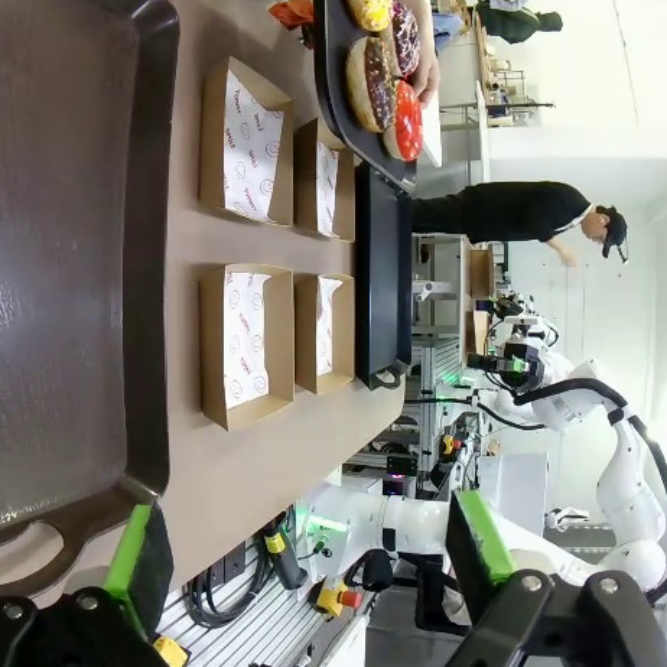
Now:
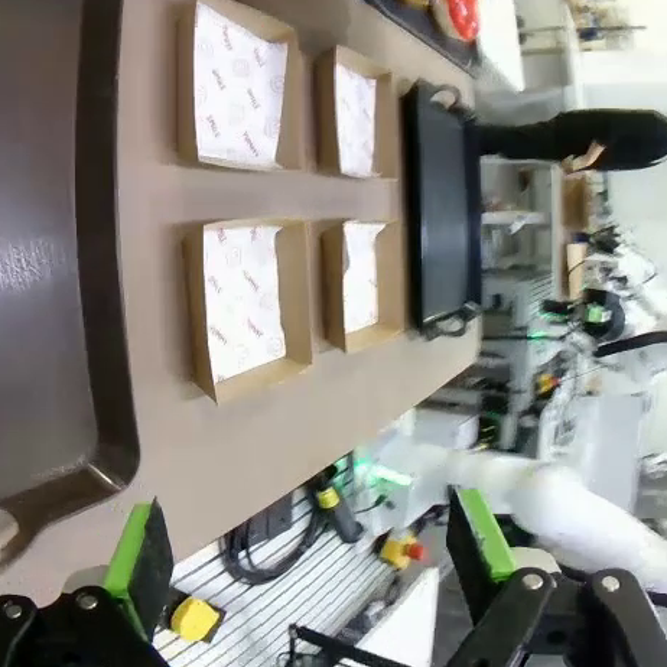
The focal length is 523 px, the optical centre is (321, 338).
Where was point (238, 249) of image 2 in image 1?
[238, 292]
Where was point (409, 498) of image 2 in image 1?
[345, 545]
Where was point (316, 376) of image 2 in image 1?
[292, 413]
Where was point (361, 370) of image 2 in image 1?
[323, 412]
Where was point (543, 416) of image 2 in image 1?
[450, 475]
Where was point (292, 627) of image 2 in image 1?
[252, 666]
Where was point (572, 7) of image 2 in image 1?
[483, 85]
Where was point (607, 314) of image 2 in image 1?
[527, 365]
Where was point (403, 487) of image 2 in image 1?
[340, 533]
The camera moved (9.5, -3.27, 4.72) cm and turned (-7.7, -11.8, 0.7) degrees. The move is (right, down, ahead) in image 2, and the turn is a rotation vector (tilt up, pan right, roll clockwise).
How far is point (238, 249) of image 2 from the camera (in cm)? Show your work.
Match in image 1: (238, 292)
Lens distortion: small
With the camera's turn undone = (238, 292) rotated by (7.7, 11.8, -0.7) degrees = (345, 221)
Shift in x = 345 − 238 = 107 px
Pixels from centre = 345 − 321 = 24 px
Depth = (focal length × move right − pixels from centre × move ahead) / shift = (523 × 9.5 − 24 × 4.72) / 107 = (4968.5 − 113.28) / 107 = 4855.22 / 107 = 45.4 cm
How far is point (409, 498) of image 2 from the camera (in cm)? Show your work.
Match in image 1: (345, 545)
Lens distortion: too large to triangulate
Depth ≈ 96.7 cm
